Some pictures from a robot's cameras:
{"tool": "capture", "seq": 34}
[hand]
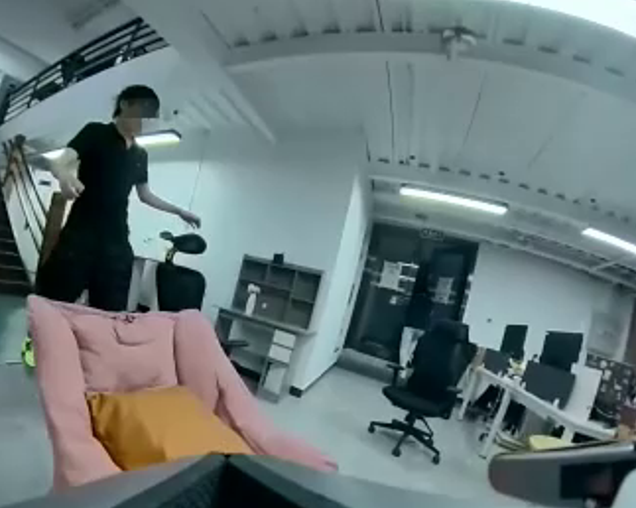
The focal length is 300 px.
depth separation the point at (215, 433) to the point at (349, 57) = 1.39 m
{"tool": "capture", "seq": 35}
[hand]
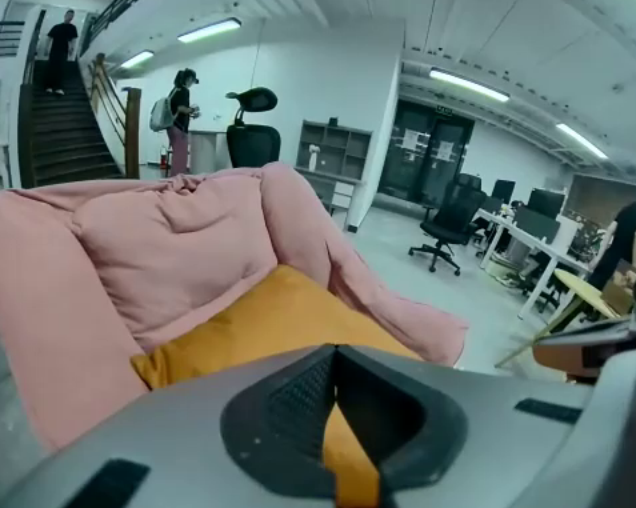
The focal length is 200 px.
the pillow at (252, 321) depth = 0.28 m
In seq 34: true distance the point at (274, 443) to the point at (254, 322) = 2.03 m
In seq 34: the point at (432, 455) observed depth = 2.23 m
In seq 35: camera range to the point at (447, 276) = 1.98 m
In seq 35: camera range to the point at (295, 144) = 2.38 m
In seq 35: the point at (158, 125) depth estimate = 1.72 m
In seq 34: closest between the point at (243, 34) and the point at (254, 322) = the point at (243, 34)
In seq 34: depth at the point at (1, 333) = 1.13 m
